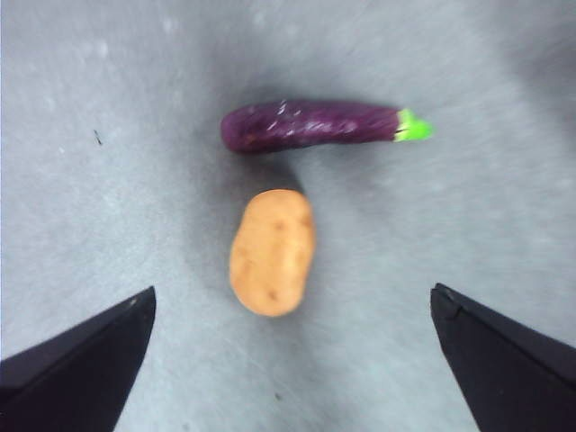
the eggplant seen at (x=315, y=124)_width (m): 0.03
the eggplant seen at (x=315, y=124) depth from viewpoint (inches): 12
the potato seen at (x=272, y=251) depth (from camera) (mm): 281
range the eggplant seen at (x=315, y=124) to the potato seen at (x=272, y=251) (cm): 11
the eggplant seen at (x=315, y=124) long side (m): 0.16
